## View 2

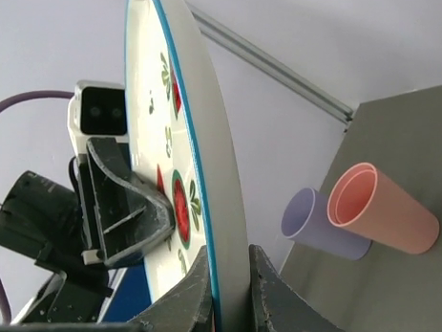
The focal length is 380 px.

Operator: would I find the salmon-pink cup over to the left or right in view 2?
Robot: right
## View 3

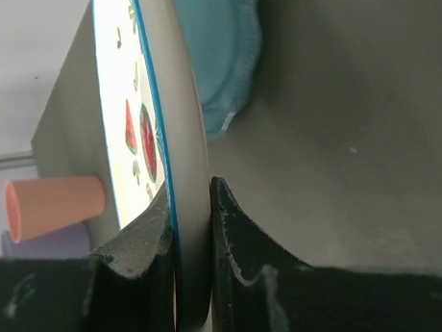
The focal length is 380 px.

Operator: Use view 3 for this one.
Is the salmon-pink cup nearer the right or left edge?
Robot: left
